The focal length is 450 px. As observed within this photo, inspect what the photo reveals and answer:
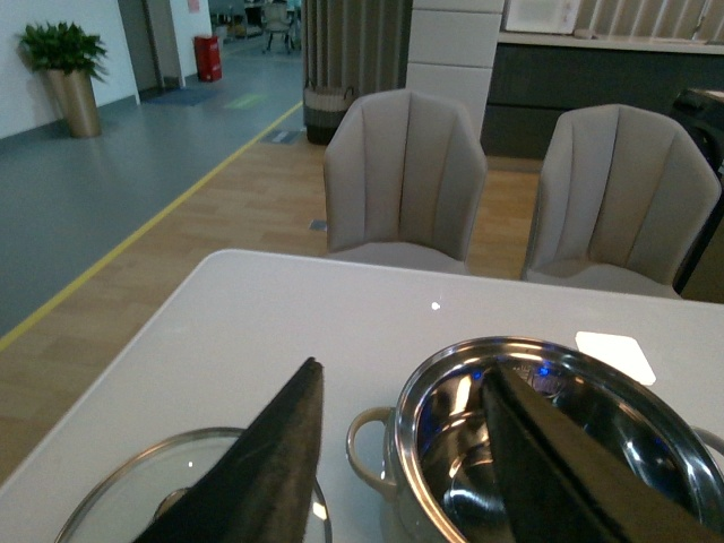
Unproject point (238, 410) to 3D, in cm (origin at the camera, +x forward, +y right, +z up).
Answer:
(54.1, -14.7, -15.8)

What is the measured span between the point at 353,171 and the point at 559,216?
0.632 m

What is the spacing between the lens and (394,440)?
0.347 metres

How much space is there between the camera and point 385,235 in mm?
1539

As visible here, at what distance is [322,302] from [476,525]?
0.416 meters

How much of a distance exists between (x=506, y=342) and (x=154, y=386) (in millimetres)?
429

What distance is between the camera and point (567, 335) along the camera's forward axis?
685mm

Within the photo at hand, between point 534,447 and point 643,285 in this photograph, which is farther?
point 643,285

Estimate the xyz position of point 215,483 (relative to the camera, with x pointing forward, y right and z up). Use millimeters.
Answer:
(63, -20, -29)

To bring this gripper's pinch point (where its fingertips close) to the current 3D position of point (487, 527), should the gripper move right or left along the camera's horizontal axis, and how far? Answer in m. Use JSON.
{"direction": "right", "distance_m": 0.101}

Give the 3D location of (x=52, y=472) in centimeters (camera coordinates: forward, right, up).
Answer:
(46.4, -32.0, -20.1)

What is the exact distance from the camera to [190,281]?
76.6 cm

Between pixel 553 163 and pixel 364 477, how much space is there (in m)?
1.173

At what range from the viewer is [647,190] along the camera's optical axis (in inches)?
52.06

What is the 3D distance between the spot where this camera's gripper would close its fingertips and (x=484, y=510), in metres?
0.366

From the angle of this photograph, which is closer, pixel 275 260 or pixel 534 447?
pixel 534 447

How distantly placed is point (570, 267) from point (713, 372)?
834 mm

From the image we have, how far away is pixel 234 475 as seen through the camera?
6.4 centimetres

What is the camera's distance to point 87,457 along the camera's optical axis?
1.571ft

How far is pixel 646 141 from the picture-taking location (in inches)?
51.05

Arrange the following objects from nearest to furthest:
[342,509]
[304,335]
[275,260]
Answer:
[342,509]
[304,335]
[275,260]

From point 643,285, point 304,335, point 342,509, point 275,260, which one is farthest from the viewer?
point 643,285

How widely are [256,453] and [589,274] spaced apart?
1.521m

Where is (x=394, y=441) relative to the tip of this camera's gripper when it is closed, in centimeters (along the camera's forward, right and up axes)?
(24.5, 1.7, -10.4)

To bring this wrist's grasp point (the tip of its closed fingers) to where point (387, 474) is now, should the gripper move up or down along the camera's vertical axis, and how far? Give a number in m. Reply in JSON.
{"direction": "down", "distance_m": 0.130}

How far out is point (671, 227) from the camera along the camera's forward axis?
1.314 metres
